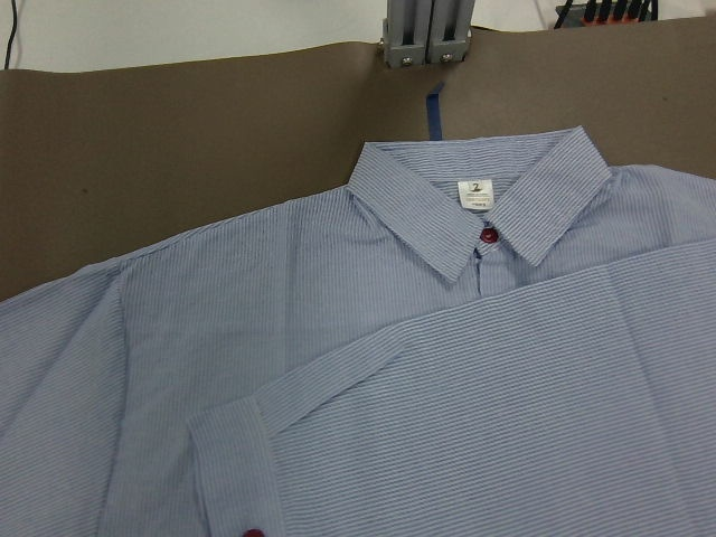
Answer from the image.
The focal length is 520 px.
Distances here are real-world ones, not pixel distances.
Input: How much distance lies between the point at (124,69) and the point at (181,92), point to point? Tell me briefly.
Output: It's about 0.058 m.
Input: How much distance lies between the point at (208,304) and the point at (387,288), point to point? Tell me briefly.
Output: It's about 0.127 m.
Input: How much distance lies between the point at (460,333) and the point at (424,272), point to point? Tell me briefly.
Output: It's about 0.051 m.
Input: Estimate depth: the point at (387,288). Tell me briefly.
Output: Depth: 0.366 m.
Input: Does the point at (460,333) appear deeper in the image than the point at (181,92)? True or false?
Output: False
